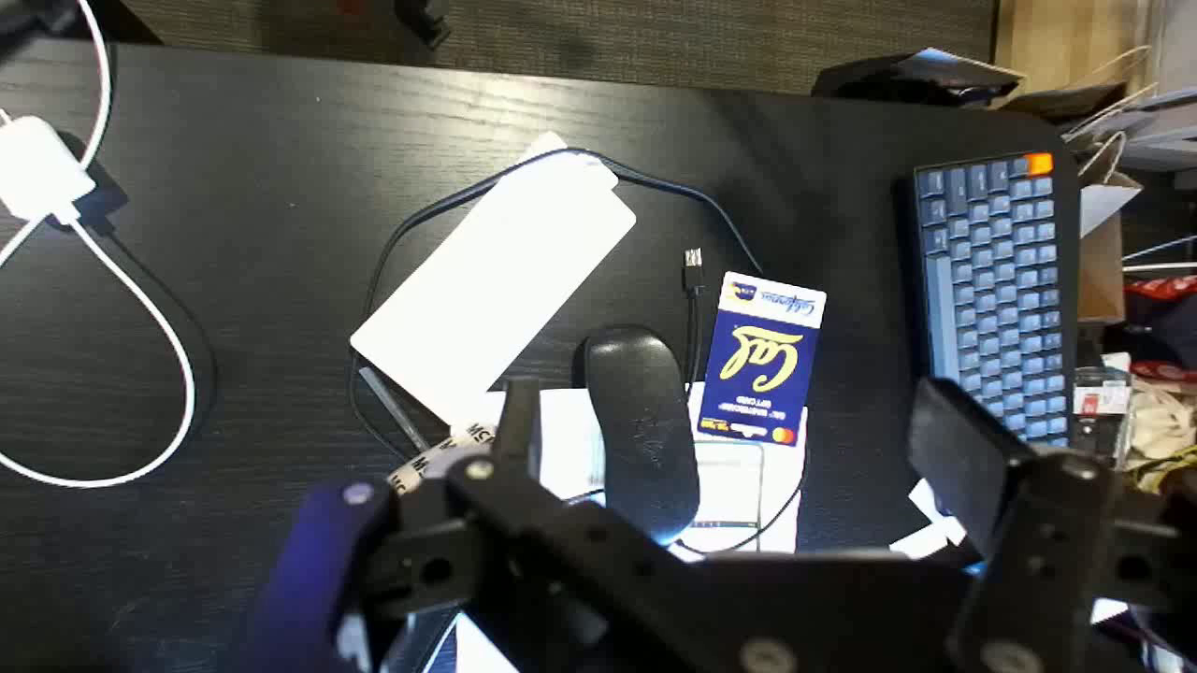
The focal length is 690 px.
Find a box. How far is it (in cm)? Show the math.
Location: (496, 280)
Opposite edges: (405, 389), (596, 160)
Span in the image = √((596 - 405)² + (389 - 160)²) = 298 px
Actual span ≈ 21.9 cm
Distance = focal length × actual span / span in the image = 690 × 21.9 / 298 = 50.7 cm
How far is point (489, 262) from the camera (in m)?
0.499
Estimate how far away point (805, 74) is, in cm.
144.3
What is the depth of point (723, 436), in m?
0.550
